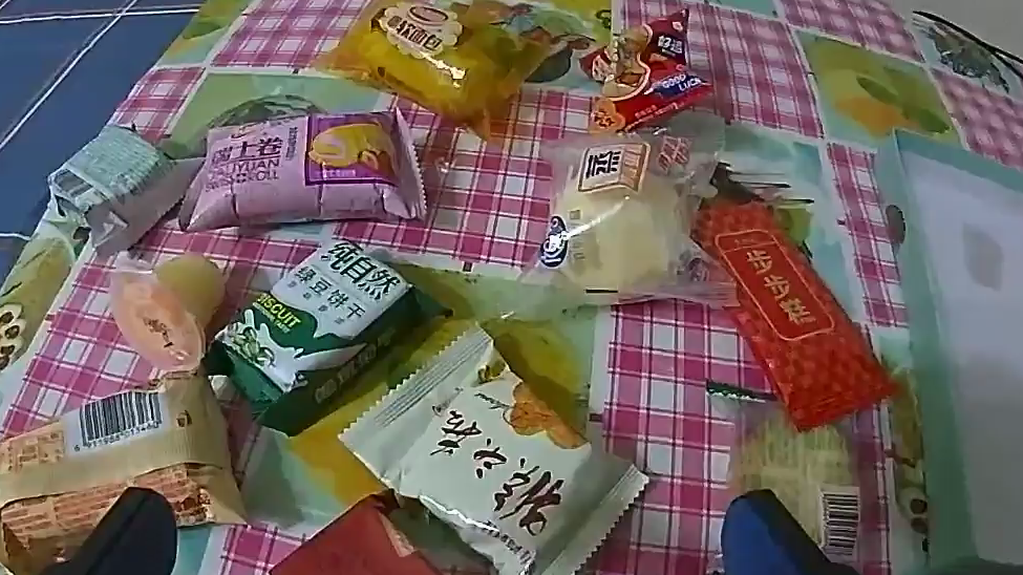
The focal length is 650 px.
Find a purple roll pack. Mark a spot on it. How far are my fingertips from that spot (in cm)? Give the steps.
Where the fingertips would meet: at (444, 477), depth ≈ 13.1 cm
Purple roll pack: at (303, 172), depth ≈ 26.2 cm
Forward = object depth − fingertip depth = 26.2 − 13.1 = 13.1 cm
Right of the fingertips ≈ -5.9 cm
Down from the fingertips ≈ -9.2 cm
Straight-line distance = √(forward² + right² + down²) = √(13.1² + (-5.9)² + (-9.2)²) = 17.1 cm
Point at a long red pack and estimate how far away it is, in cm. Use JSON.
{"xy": [791, 314], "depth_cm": 23.2}
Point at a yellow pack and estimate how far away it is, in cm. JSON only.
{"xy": [440, 51], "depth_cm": 29.2}
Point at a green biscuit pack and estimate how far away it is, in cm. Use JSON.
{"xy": [324, 335], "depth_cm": 22.5}
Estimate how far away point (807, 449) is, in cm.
19.9
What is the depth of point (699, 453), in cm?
22.3
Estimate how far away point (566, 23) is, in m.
0.372
